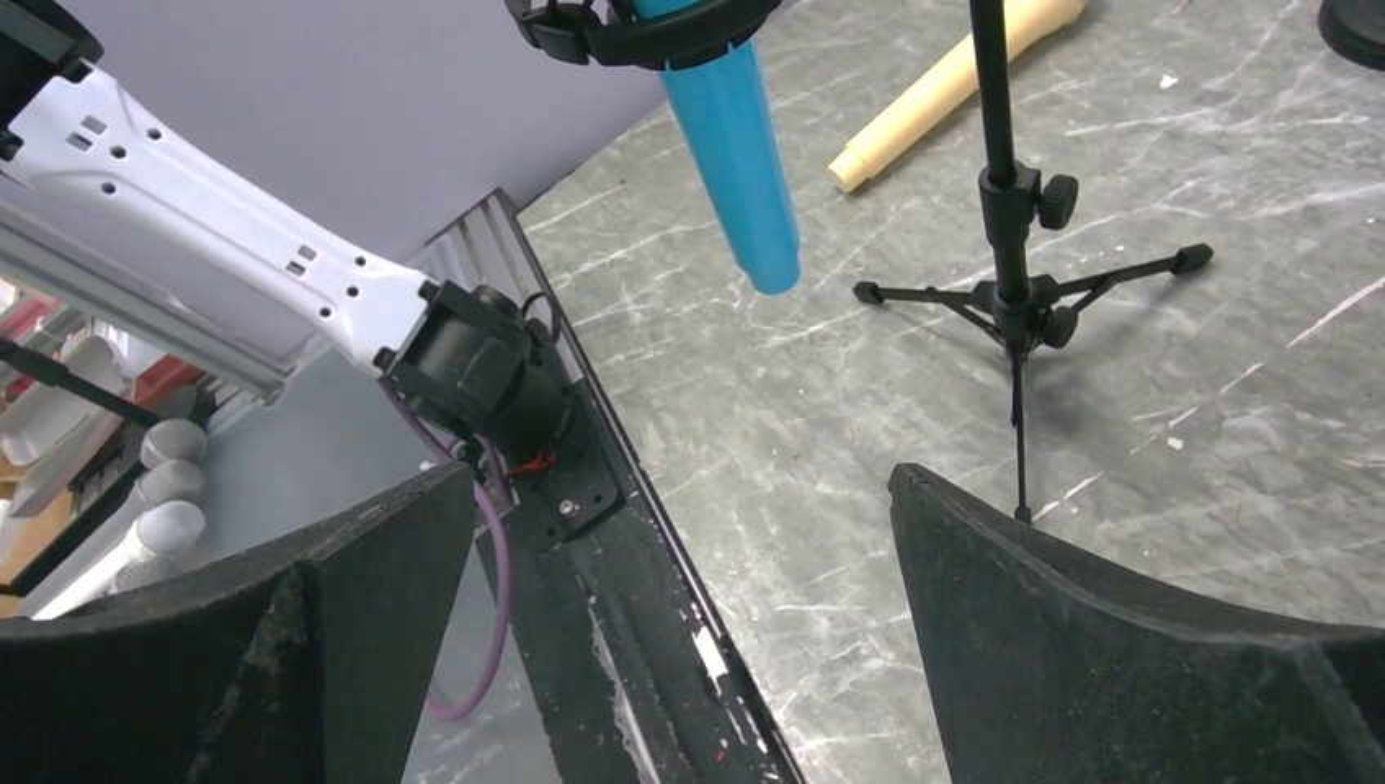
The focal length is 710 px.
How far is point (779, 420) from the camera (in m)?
0.462
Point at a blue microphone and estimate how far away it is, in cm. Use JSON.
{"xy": [714, 90], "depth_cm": 23.1}
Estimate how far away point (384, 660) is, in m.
0.109
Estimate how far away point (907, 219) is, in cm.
49.6
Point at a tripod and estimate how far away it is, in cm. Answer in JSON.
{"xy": [1031, 322], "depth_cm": 35.8}
